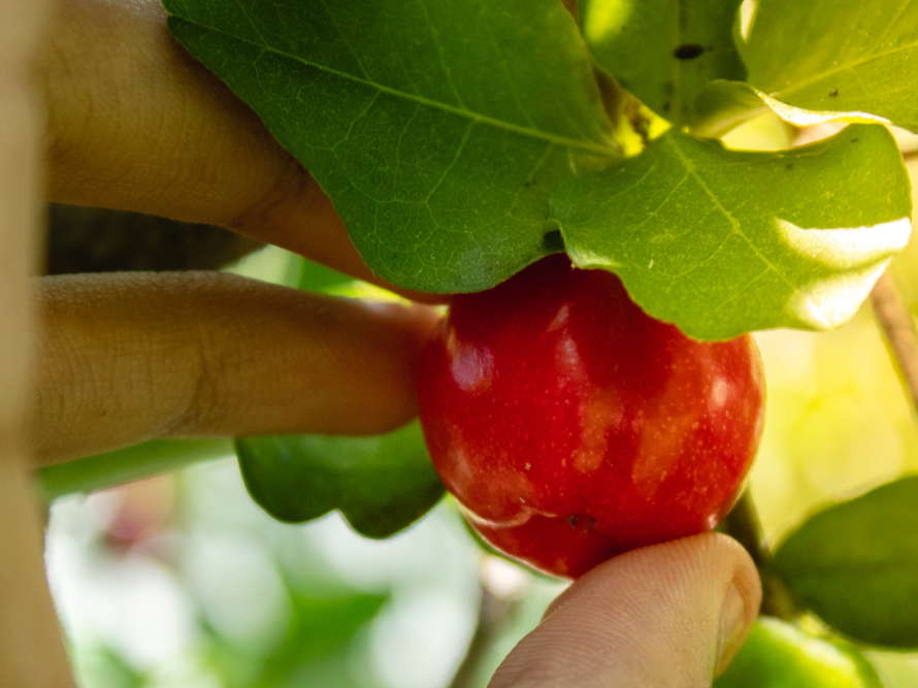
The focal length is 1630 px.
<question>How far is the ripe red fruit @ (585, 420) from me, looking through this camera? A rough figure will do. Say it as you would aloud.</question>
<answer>eleven centimetres</answer>
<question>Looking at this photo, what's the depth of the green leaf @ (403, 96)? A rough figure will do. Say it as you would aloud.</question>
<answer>eleven centimetres</answer>
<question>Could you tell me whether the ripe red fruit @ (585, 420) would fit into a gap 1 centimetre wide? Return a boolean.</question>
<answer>false</answer>
